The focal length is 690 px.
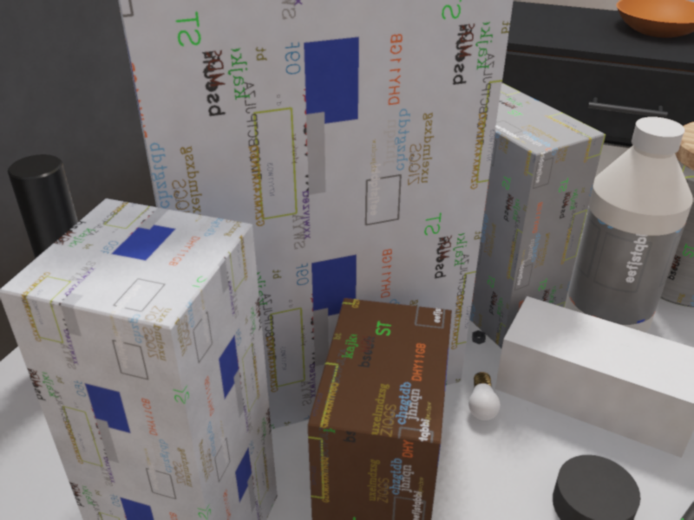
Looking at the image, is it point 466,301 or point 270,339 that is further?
point 466,301

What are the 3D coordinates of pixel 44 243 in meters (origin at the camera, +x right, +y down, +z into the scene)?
(-0.190, -0.010, 0.435)

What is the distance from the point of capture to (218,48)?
30.4 centimetres

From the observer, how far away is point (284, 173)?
1.147ft

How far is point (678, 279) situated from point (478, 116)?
0.895ft

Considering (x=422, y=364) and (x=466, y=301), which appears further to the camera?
(x=466, y=301)

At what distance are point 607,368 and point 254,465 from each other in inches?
8.94

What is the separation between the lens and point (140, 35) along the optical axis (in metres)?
0.291

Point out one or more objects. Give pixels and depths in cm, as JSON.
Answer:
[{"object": "bottle", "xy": [632, 230], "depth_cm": 47.1}, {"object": "box", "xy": [379, 413], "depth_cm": 33.5}, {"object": "bulb", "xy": [483, 398], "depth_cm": 45.0}, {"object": "block", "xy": [600, 374], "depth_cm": 43.3}]

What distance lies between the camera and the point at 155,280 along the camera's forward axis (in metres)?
0.266

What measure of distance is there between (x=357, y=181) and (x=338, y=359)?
0.310ft

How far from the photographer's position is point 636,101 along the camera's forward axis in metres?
1.243

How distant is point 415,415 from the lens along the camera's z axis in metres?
0.334

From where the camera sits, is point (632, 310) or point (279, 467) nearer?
point (279, 467)

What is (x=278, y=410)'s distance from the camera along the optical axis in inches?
17.52

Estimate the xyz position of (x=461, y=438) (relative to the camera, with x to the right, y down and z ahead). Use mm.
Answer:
(74, 116, 448)

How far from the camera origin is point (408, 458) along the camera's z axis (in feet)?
1.086

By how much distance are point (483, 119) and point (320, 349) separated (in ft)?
0.551
